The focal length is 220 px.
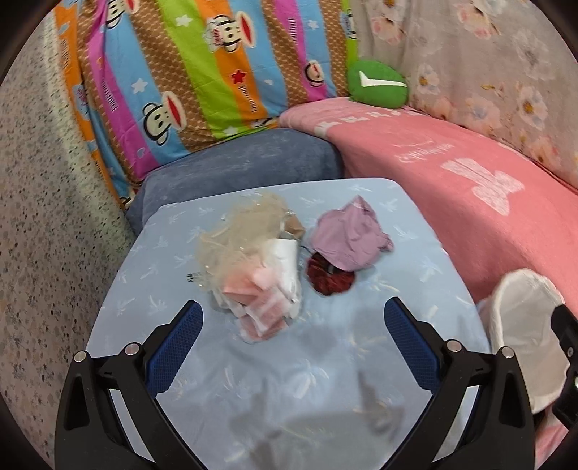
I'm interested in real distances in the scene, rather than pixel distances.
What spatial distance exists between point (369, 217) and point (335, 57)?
108.4 centimetres

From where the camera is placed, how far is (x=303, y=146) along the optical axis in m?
0.760

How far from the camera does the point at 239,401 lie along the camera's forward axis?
0.657 ft

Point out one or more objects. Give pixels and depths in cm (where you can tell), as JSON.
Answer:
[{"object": "dark red scrunchie", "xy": [330, 275], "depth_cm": 30.2}, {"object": "striped monkey-print sheet", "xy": [187, 72], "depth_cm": 61.5}, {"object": "blue cushion", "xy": [245, 163], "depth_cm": 71.3}, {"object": "crumpled purple cloth", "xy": [346, 235], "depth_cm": 28.2}, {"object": "bin", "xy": [523, 325]}, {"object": "light blue table", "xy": [415, 282], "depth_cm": 29.2}]

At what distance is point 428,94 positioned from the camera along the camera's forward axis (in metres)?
0.813

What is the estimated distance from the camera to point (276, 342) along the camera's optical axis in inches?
10.08

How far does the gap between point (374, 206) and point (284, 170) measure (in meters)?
0.377

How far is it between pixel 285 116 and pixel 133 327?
3.372 ft

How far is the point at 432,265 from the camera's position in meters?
0.308

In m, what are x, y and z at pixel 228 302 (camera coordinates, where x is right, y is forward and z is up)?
(-0.085, 0.272, -0.085)

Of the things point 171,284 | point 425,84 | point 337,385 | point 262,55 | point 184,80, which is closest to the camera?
point 337,385

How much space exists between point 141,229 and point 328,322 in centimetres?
89.2

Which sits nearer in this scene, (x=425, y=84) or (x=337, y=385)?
(x=337, y=385)

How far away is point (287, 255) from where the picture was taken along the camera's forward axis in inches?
10.99

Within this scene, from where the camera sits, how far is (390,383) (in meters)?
0.196

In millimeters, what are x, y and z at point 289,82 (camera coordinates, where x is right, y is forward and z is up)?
(-21, 866, 723)

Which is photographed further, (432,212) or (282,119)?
(282,119)

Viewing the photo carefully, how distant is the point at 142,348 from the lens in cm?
6.3
